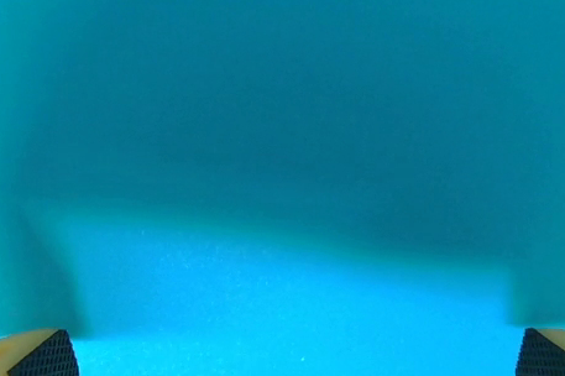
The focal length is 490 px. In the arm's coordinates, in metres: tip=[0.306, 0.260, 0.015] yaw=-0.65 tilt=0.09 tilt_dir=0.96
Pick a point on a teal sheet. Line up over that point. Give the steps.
Teal sheet: at (296, 114)
Going straight down, the gripper lands at: (298, 329)
Gap right in the picture ≈ 0.000 m
Gap up in the picture ≈ 0.045 m
Picture right, in the arm's axes = (cos(yaw), sin(yaw)) = (cos(-0.65), sin(-0.65)) = (0.796, -0.605)
Picture up, in the arm's axes = (-sin(yaw), cos(yaw)) = (0.605, 0.796)
Move = gap right × picture right + gap up × picture up = 0.000 × (0.796, -0.605) + 0.045 × (0.605, 0.796) = (0.027, 0.036) m
Goal = tip + move = (0.306, 0.260) + (0.027, 0.036) = (0.333, 0.296) m
Distance to move = √(0.027² + 0.036²) = 0.045 m
Lined up to begin with (within 0.02 m)? 0.045 ≥ 0.02, so no
